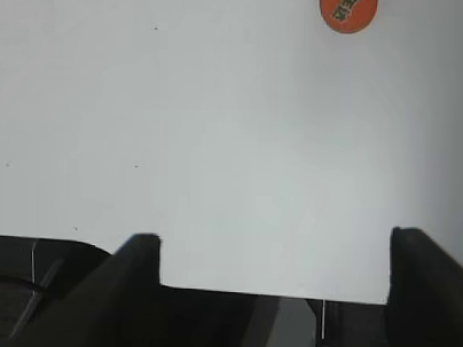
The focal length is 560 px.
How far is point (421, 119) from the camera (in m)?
0.293
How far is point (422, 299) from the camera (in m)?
0.096
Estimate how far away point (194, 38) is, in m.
0.302
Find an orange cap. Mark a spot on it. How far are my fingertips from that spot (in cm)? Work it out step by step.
Where the fingertips would meet: pixel (275, 275), depth ≈ 12.1 cm
Orange cap: pixel (348, 0), depth ≈ 27.5 cm
Ahead = object depth - fingertip depth = 27.5 - 12.1 = 15.4 cm
Right of the fingertips ≈ 3.4 cm
Down from the fingertips ≈ -10.2 cm
Straight-line distance = √(ahead² + right² + down²) = √(15.4² + 3.4² + (-10.2)²) = 18.8 cm
